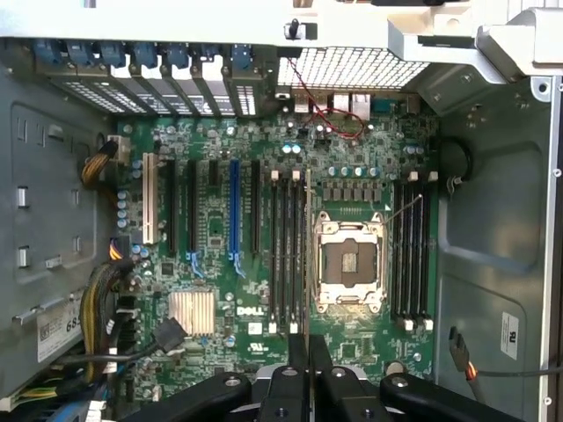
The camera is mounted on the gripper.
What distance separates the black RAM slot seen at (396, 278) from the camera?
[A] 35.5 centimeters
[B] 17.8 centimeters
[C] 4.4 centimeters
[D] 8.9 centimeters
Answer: [A]
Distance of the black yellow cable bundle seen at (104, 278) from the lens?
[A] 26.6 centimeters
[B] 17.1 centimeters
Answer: [A]
